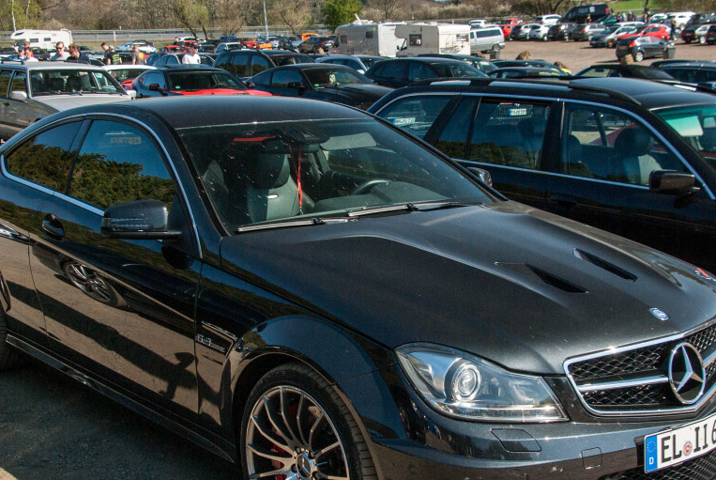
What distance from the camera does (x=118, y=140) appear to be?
13.2 ft

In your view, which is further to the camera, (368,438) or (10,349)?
(10,349)

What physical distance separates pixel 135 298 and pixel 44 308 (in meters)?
0.89

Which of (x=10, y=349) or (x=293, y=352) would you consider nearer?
(x=293, y=352)

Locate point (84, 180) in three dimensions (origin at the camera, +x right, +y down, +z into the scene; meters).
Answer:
(-1.34, -0.29, 4.14)

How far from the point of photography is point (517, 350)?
268 centimetres

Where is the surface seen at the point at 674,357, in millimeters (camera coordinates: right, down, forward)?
(1073, 398, 2880)

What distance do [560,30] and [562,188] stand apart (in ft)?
213

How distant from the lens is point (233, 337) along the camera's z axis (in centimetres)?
314

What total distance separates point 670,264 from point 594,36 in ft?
188

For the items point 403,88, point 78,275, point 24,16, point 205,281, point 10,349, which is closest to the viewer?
point 205,281

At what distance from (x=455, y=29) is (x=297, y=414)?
134 feet

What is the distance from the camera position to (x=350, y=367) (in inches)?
107

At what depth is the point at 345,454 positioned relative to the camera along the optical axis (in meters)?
2.76

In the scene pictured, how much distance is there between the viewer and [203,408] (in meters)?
3.33

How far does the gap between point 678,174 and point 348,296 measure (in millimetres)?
2958

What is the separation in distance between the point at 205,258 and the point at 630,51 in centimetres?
4203

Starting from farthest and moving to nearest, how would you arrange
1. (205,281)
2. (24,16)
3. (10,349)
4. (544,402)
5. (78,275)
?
(24,16)
(10,349)
(78,275)
(205,281)
(544,402)

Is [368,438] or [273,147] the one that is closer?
[368,438]

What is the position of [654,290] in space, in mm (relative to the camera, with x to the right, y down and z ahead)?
(1106, 189, 3168)

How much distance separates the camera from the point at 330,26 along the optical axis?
69.6 m

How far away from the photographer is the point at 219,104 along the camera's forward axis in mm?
4142

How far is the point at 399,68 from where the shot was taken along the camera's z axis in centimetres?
2135
